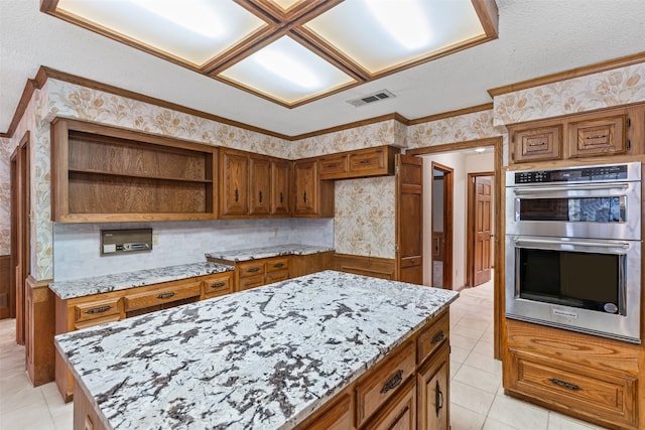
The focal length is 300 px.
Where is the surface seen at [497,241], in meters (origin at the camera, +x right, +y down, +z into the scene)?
(1.66, 0.25, 2.84)

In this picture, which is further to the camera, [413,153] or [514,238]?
[413,153]

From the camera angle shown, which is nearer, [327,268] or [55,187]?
[55,187]

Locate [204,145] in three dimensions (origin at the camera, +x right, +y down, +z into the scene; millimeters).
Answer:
(-1296, -761, 3271)

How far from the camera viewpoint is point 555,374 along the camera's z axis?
2156 millimetres

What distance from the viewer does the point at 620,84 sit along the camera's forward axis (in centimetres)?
206

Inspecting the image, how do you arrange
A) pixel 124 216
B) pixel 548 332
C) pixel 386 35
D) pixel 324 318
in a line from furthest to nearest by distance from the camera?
pixel 124 216 > pixel 548 332 > pixel 386 35 > pixel 324 318

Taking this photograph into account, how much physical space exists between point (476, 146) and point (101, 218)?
11.7ft

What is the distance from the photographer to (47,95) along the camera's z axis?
7.31ft

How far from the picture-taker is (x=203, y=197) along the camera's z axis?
11.7ft

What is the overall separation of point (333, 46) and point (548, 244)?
202cm

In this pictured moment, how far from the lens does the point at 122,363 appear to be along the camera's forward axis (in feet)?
3.20

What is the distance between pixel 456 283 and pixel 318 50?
15.3 feet

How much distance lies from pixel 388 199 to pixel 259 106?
5.89 ft

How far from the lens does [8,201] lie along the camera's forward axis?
3.90 m

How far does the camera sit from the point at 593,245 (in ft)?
6.51

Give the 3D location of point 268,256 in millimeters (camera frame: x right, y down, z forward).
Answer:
(-640, 491, 3549)

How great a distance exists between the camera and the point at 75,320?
7.25ft

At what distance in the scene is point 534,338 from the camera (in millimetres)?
2236

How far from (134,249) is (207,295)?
854mm

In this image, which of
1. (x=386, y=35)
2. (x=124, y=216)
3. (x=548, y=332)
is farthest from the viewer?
(x=124, y=216)

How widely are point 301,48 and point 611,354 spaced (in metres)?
2.83

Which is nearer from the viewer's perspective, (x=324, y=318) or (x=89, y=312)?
(x=324, y=318)
